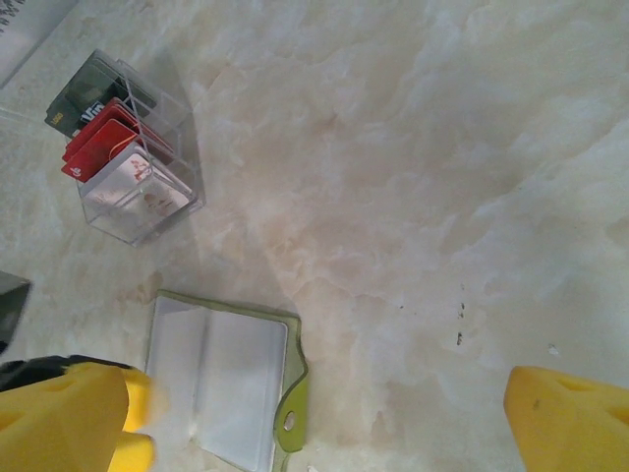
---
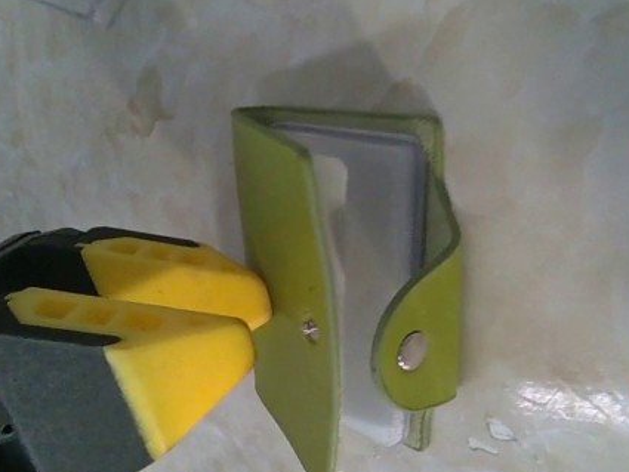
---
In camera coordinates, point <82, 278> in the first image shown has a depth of 425 millimeters.
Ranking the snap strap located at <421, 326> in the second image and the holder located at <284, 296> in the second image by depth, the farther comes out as the holder.
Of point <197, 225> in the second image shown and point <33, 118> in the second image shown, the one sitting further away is point <33, 118> in the second image shown.
